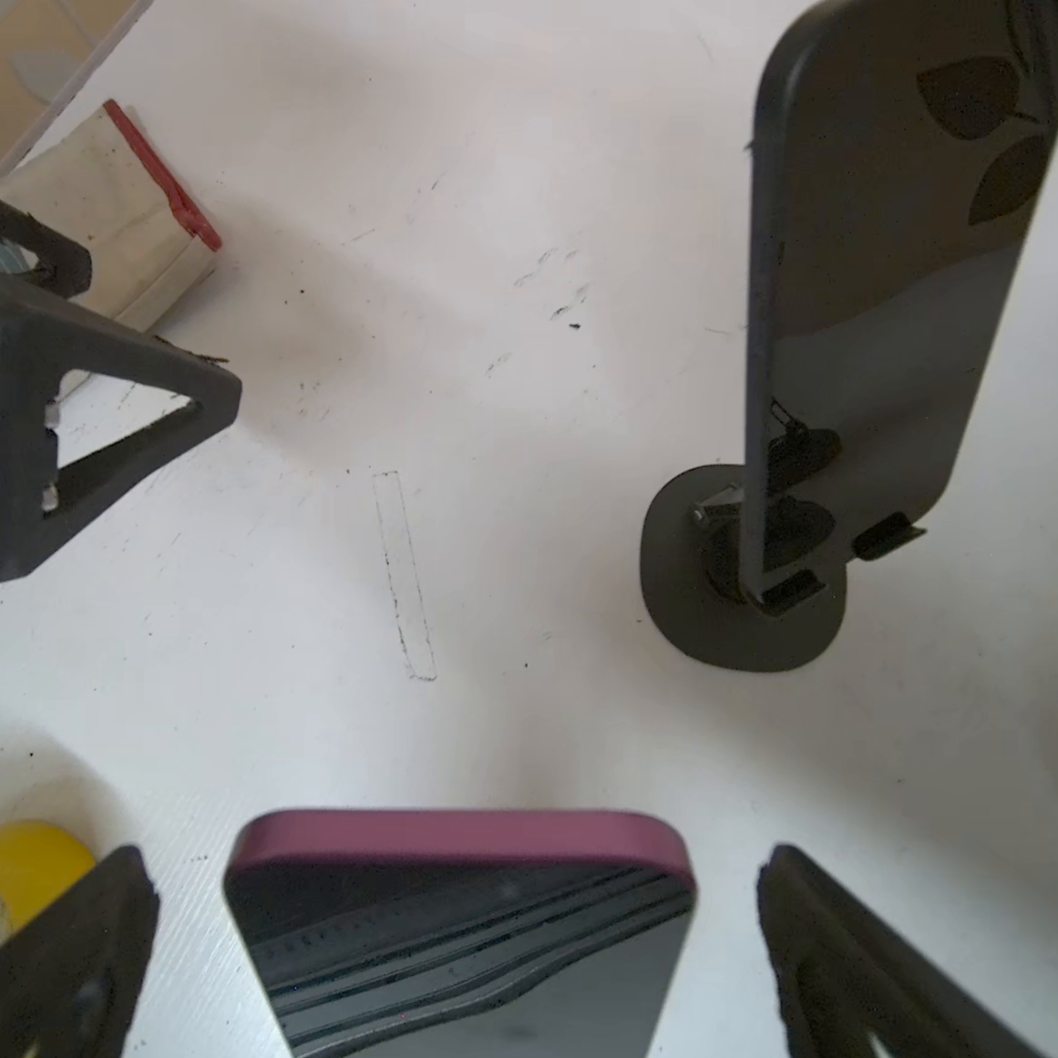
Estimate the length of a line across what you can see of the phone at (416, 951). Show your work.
Actual span ≈ 6.4 cm
Edges: (248, 951), (678, 951)
Apparent span = 678 − 248 = 430 px
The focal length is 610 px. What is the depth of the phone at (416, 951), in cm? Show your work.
Depth = focal length × actual span ÷ apparent span = 610 × 6.4 ÷ 430 = 9.1 cm
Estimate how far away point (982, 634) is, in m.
0.24
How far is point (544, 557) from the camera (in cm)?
26.1
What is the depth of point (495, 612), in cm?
25.7
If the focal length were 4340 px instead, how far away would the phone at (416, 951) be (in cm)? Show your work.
Depth = focal length × actual span ÷ apparent span = 4340 × 6.4 ÷ 430 = 64.6 cm
